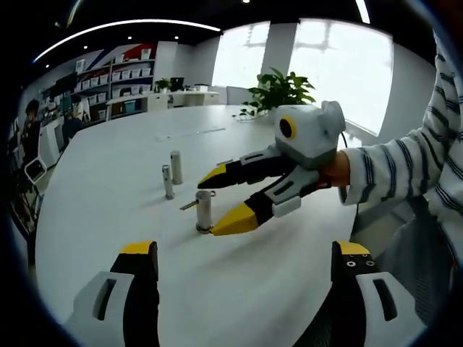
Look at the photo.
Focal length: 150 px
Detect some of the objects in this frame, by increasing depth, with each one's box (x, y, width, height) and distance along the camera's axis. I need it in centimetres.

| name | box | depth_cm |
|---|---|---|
| silver metal cylinder | [195, 190, 18, 44] | 20.2 |
| silver metal cylinder | [162, 165, 12, 35] | 22.1 |
| silver metal cylinder | [171, 150, 11, 35] | 26.6 |
| green potted plant | [240, 68, 75, 49] | 77.8 |
| green potted plant | [156, 78, 15, 15] | 251.1 |
| white storage bin | [132, 69, 9, 9] | 308.5 |
| white storage bin | [131, 85, 9, 10] | 339.9 |
| white storage bin | [142, 85, 8, 9] | 364.2 |

